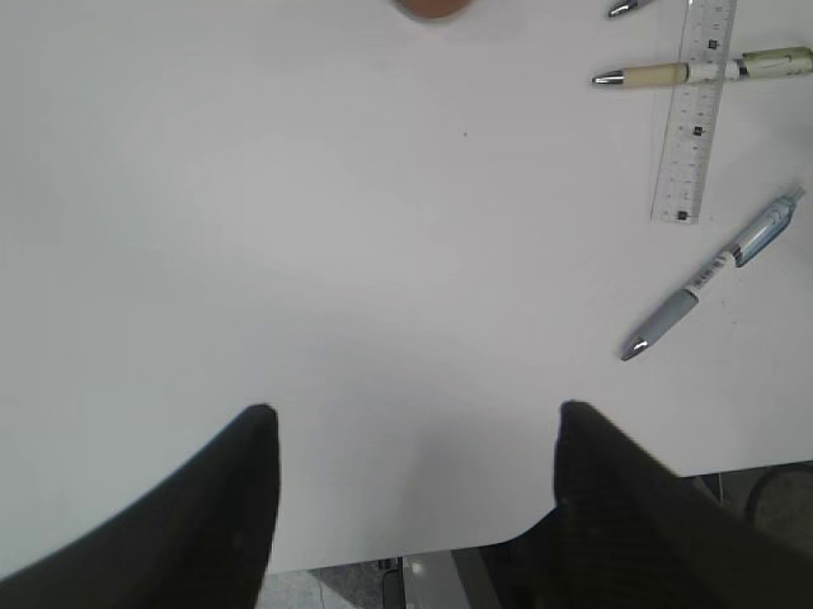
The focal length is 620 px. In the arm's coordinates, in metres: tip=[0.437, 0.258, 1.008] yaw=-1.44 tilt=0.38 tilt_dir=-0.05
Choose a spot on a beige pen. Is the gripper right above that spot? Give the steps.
Beige pen: pixel (778, 62)
Where the gripper would land: (382, 342)
Offset right in the image ≈ 0.231 m
Offset up in the image ≈ 0.166 m
Image right, in the arm's axes = (cos(yaw), sin(yaw)) = (cos(-1.44), sin(-1.44)) = (0.130, -0.991)
Image up, in the arm's axes = (-sin(yaw), cos(yaw)) = (0.991, 0.130)
Move = offset right * image right + offset up * image up = 0.231 * (0.130, -0.991) + 0.166 * (0.991, 0.130) = (0.195, -0.207) m
Target = tip + move = (0.437, 0.258) + (0.195, -0.207) = (0.632, 0.051) m
Length of the move = sqrt(0.195^2 + (-0.207)^2) = 0.284 m
Lined up (within 0.02 m)? 0.284 >= 0.02, so no
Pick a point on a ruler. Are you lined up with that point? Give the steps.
Ruler: pixel (695, 157)
Where the gripper would land: (382, 342)
Offset right in the image ≈ 0.184 m
Offset up in the image ≈ 0.111 m
Image right, in the arm's axes = (cos(yaw), sin(yaw)) = (cos(-1.44), sin(-1.44)) = (0.130, -0.991)
Image up, in the arm's axes = (-sin(yaw), cos(yaw)) = (0.991, 0.130)
Move = offset right * image right + offset up * image up = 0.184 * (0.130, -0.991) + 0.111 * (0.991, 0.130) = (0.134, -0.168) m
Target = tip + move = (0.437, 0.258) + (0.134, -0.168) = (0.571, 0.090) m
Length of the move = sqrt(0.134^2 + (-0.168)^2) = 0.215 m
Lined up (within 0.02 m)? 0.215 >= 0.02, so no
